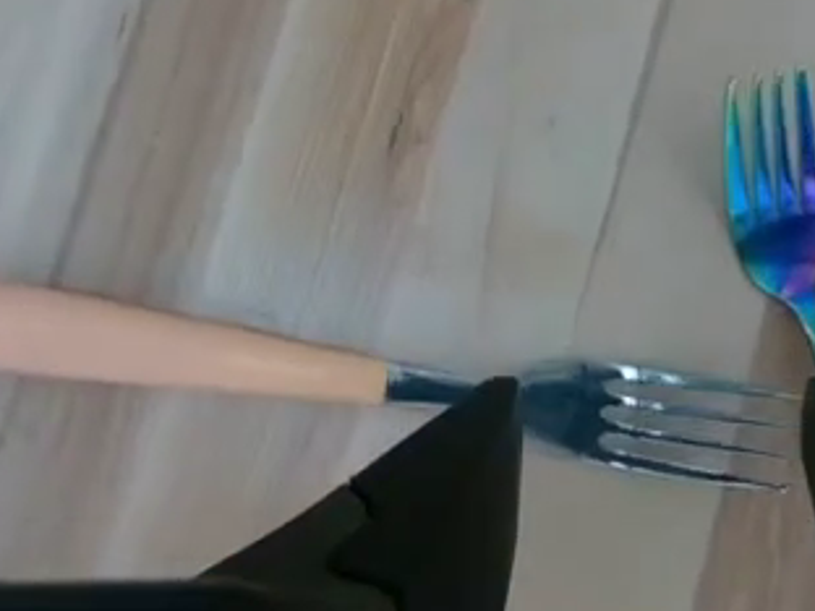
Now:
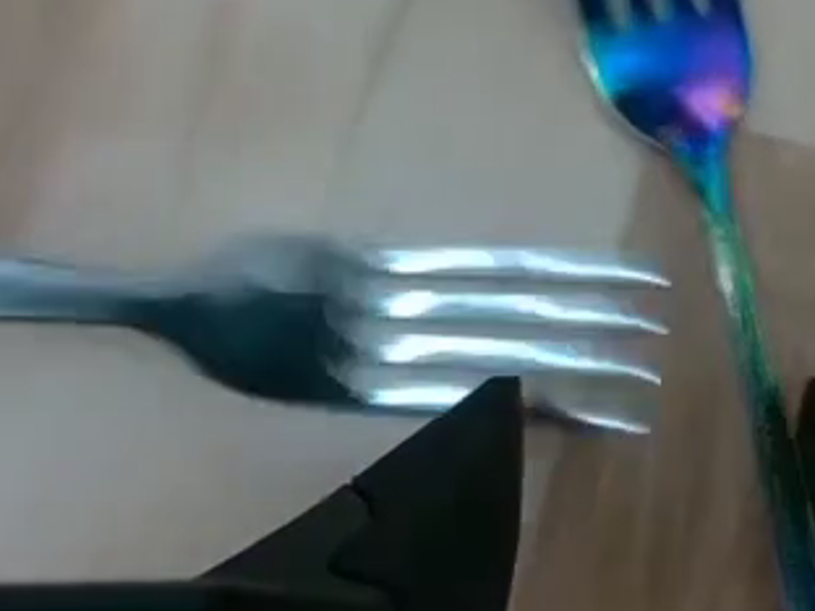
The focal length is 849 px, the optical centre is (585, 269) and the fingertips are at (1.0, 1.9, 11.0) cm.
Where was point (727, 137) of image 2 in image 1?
out of view
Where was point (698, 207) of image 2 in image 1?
[800, 331]
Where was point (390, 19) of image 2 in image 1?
[608, 205]
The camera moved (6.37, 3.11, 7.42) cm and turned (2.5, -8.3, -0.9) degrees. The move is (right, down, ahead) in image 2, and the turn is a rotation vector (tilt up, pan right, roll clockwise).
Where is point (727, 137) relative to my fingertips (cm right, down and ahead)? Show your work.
Match in image 1: out of view, so can't triangulate
Estimated depth ≈ 11.9 cm
Right of the camera = (x - centre x) × depth / focal length = (727 - 585) × 11.9 / 849 = 2.0 cm
Down from the camera = (y - centre y) × depth / focal length = (137 - 269) × 11.9 / 849 = -1.9 cm
Offset = (right, down, depth) - fingertips = (2.0, -1.9, 11.9) - (1.0, 1.9, 11.0) = (1.0, -3.8, 0.9) cm
Would closing now pinch that exact spot? no
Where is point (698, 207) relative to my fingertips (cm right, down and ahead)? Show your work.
Match in image 1: (800, 331)
Lens distortion: small
Corrected for the turn = (800, 331) rotated by (-2.5, 8.3, 0.9) degrees = (937, 377)
Shift in x = 937 - 698 = 239 px
Pixels from centre = 937 - 585 = 352 px
Depth = (focal length × move right - pixels from centre × move ahead) / shift = (849 × 6.37 - 352 × 7.42) / 239 = (5408.13 - 2611.84) / 239 = 2796.29 / 239 = 11.7 cm
Right of the camera = (x - centre x) × depth / focal length = (698 - 585) × 11.7 / 849 = 1.6 cm
Down from the camera = (y - centre y) × depth / focal length = (207 - 269) × 11.7 / 849 = -0.9 cm
Offset = (right, down, depth) - fingertips = (1.6, -0.9, 11.7) - (1.0, 1.9, 11.0) = (0.6, -2.8, 0.7) cm
Would closing now pinch that exact spot? no
